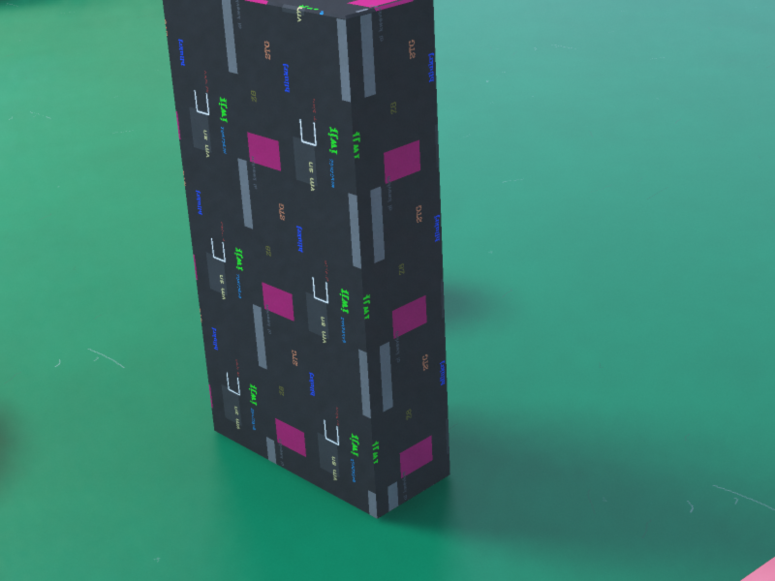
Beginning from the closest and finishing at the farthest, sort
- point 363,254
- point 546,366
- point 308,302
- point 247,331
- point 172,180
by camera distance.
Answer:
point 363,254
point 308,302
point 247,331
point 546,366
point 172,180

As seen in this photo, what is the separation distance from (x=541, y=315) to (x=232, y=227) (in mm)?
179

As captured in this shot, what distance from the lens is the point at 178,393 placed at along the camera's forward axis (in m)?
0.526

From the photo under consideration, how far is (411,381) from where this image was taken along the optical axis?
43.2cm

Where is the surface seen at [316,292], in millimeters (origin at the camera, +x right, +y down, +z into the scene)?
(-23, 1, 422)

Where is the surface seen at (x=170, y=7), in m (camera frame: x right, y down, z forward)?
(-0.070, -0.091, 0.428)

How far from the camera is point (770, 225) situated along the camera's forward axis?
25.72 inches

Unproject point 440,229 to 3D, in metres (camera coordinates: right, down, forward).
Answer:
(0.017, -0.019, 0.423)

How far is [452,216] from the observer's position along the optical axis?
0.685 metres

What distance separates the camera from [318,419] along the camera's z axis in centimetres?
44.5

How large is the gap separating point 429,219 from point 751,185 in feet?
1.117

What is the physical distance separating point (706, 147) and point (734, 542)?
0.388m

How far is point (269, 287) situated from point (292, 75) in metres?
0.078

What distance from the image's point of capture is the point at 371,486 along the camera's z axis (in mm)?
435

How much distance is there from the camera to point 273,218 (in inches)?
16.74

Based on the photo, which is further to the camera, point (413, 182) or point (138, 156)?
point (138, 156)

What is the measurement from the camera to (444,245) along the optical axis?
0.651 meters

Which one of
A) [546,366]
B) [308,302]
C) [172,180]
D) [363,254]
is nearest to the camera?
[363,254]

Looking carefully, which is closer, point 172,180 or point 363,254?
point 363,254

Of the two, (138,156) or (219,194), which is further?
(138,156)

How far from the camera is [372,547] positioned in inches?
16.77

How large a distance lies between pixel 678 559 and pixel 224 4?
222 millimetres

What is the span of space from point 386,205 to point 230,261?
75 millimetres
